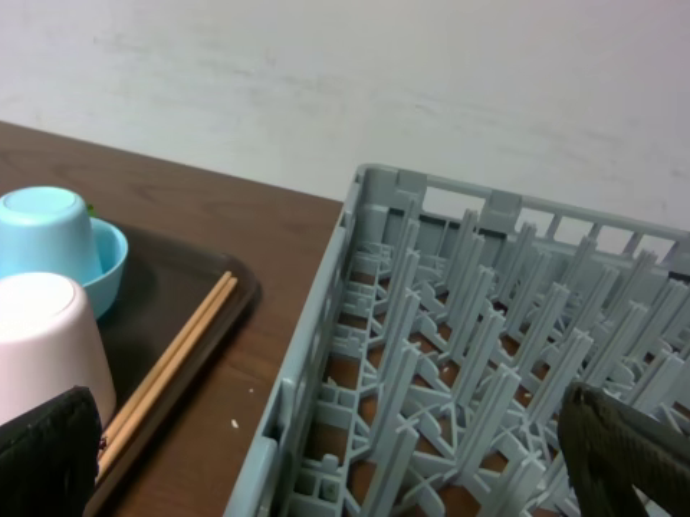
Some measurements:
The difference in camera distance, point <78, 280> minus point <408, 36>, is -20.6 cm.
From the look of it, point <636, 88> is 51.0 cm from the camera.
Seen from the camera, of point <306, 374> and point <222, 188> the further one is point <222, 188>.
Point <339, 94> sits 55.9 cm from the camera.
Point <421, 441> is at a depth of 29.7 cm.
